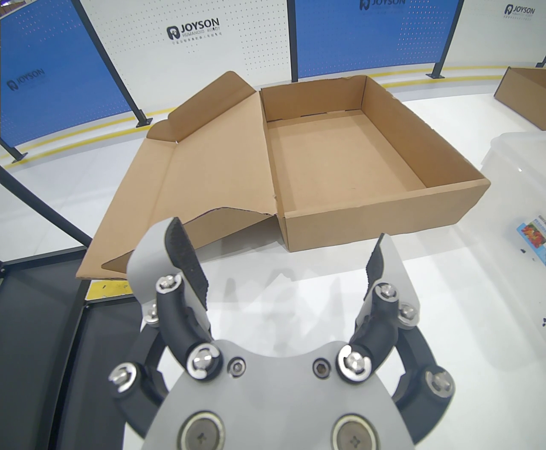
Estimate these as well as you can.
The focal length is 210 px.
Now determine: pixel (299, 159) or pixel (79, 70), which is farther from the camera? Pixel (79, 70), it's more distant.
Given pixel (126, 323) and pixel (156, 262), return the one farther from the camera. I'd go with pixel (126, 323).
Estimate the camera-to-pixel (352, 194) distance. Close to 29.4 centimetres.
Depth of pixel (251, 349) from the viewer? Somewhere near 18.8 centimetres.
